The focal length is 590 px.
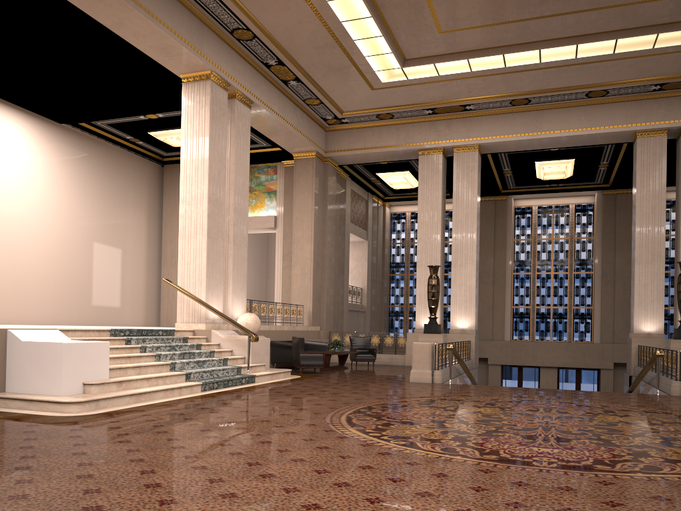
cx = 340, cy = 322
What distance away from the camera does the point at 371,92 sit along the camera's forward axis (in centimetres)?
1550

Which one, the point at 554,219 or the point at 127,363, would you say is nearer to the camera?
the point at 127,363

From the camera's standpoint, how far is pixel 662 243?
49.4 ft

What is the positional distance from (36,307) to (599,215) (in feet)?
62.5

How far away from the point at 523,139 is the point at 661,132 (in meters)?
3.41

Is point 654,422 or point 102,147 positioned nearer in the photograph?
point 654,422

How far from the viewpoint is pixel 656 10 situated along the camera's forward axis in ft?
37.9

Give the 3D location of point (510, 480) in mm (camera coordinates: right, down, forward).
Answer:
(1221, 1130, 4210)

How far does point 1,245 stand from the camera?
46.1 ft

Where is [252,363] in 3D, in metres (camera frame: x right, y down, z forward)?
(-1.78, 0.82, 11.82)

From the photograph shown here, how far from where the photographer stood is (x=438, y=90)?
1532 cm

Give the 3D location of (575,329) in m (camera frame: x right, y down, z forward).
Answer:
(9.06, 0.27, 22.58)

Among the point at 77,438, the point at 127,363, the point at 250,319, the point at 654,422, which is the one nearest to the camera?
the point at 77,438

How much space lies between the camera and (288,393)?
936 cm

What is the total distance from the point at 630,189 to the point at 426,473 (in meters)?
20.6

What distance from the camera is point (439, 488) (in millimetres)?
3956

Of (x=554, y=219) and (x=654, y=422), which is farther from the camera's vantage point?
(x=554, y=219)

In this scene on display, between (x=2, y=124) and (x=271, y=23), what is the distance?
7063 mm

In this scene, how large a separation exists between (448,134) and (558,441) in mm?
12868

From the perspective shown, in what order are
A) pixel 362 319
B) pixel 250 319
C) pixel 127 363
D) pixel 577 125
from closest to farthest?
pixel 127 363
pixel 250 319
pixel 577 125
pixel 362 319

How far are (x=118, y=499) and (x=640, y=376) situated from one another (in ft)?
38.0

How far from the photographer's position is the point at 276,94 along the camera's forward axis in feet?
48.9

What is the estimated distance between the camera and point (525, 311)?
23.2m
